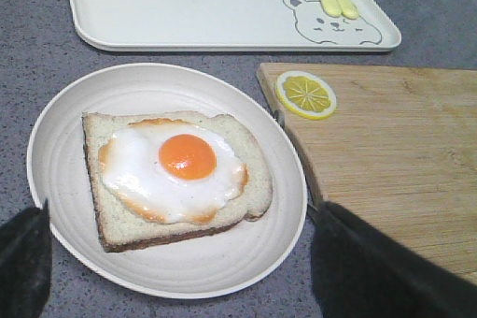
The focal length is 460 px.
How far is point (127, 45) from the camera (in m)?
0.42
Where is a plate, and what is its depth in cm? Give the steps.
Pixel: (217, 265)
Edges: (28, 146), (305, 215)
Size in pixels = √((305 − 28)² + (215 − 146)²) = 285 px
Actual size ≈ 19.5 cm
Distance = focal length × actual size / size in pixels = 460 × 19.5 / 285 = 31.5 cm
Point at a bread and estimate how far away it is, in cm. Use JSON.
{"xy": [124, 231], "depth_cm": 29.1}
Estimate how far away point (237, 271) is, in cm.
29.8
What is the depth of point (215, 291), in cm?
27.3
